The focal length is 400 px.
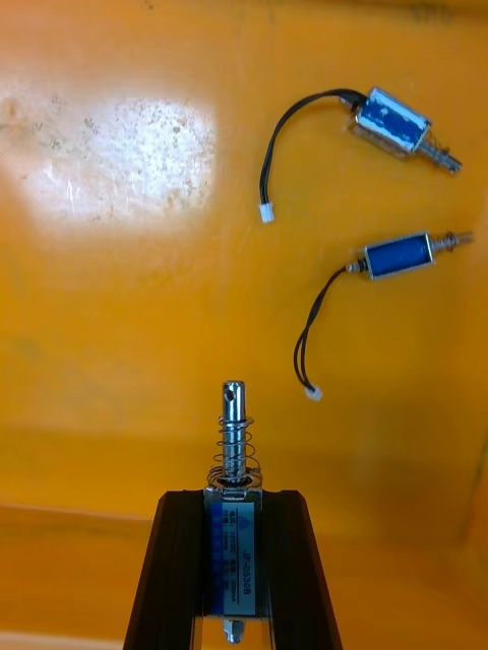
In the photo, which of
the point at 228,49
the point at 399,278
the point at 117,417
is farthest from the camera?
the point at 117,417

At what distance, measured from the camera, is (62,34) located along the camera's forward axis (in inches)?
6.75

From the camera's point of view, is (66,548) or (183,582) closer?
(183,582)

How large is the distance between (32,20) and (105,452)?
0.21 meters

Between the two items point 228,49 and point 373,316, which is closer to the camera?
point 228,49

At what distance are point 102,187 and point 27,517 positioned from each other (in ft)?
0.62

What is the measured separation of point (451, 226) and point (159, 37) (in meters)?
0.16

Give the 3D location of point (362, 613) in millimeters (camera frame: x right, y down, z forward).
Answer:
(62, 145, 191)

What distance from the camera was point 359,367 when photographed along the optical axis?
0.21 metres

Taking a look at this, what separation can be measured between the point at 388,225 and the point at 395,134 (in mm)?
41

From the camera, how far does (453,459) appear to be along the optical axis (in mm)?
218

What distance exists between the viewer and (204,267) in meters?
0.20

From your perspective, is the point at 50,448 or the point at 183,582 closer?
the point at 183,582

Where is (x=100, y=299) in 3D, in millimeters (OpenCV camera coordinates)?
(-67, -8, 199)

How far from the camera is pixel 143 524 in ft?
0.75

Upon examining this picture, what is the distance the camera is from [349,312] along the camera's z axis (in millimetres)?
199

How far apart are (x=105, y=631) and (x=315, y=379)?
14.9 centimetres

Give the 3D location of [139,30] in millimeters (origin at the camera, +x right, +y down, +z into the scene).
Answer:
(-41, -123, 171)

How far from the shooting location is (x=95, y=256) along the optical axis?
194 mm

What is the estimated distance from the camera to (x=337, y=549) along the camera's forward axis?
8.87 inches

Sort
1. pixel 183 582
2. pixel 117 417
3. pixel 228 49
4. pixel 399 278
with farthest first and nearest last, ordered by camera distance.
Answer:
pixel 117 417 > pixel 399 278 > pixel 228 49 > pixel 183 582

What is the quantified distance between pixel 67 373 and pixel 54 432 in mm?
36

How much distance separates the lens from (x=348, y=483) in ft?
0.73
